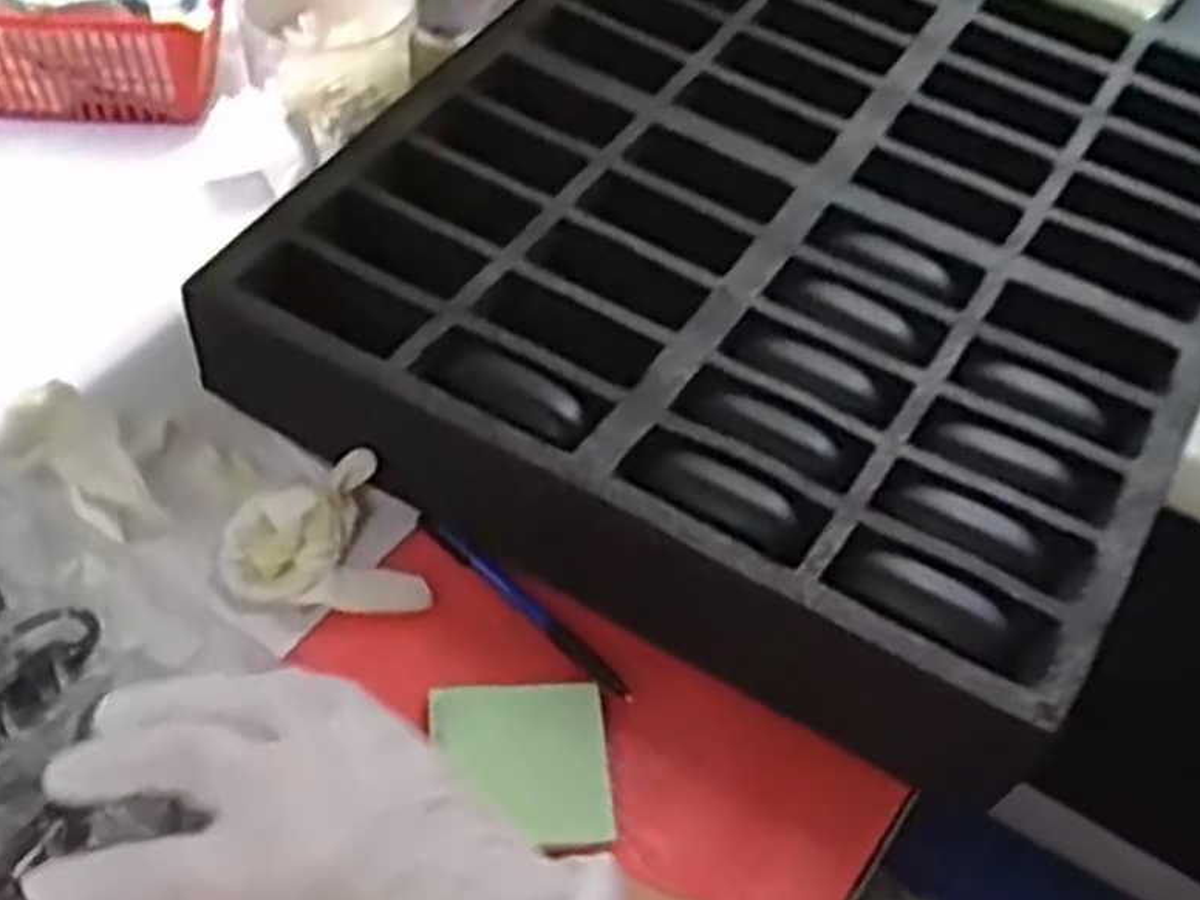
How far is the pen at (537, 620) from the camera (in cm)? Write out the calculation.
Edges: (430, 520), (626, 699)
Physical size across the view ≈ 12.4 cm
Size in pixels = sqrt((626 - 430)^2 + (699 - 520)^2) = 265 px
Focal length ≈ 1190 px
Distance from the camera = focal length * physical size / size in pixels = 1190 * 12.4 / 265 = 55.7 cm
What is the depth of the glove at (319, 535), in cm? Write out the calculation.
Edges: (221, 582), (427, 583)
Physical size across the view ≈ 9.7 cm
Size in pixels = sqrt((427 - 221)^2 + (583 - 582)^2) = 206 px
Distance from the camera = focal length * physical size / size in pixels = 1190 * 9.7 / 206 = 56.0 cm
